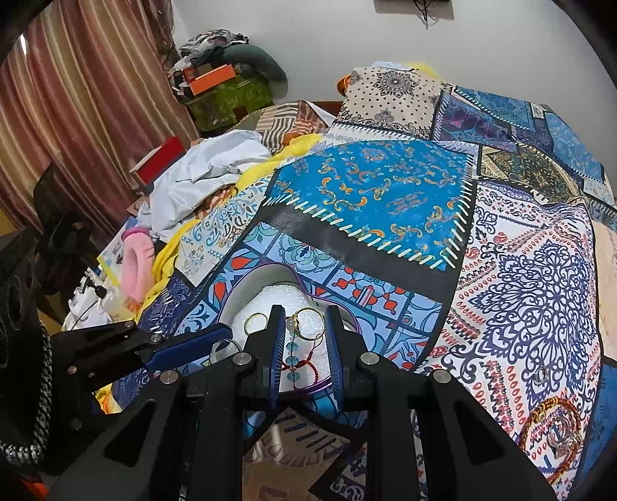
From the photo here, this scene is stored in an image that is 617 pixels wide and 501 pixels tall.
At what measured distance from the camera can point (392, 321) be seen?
159 millimetres

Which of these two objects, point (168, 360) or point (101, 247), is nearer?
point (168, 360)

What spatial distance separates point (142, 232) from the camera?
56.6 cm

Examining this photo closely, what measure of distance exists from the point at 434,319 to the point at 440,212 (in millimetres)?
107

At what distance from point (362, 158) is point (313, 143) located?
246mm

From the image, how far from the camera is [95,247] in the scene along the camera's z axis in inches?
46.69

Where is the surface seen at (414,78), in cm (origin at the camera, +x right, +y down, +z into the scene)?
(26.7, -41.8, 39.8)

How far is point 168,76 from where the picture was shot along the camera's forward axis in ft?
3.80

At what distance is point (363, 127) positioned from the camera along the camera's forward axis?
449 millimetres

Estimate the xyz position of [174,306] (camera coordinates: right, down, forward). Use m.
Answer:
(-0.150, 0.061, 0.252)

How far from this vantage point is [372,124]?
438 millimetres

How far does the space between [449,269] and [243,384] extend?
0.18 m

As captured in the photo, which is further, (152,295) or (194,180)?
(194,180)

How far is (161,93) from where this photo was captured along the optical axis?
1.16 meters

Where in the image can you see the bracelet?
(293, 360)

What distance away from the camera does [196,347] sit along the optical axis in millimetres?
123

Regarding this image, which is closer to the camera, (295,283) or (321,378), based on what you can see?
(321,378)

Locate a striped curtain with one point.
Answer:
(77, 96)

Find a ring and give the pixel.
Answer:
(309, 323)

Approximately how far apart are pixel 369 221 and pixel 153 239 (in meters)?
0.58
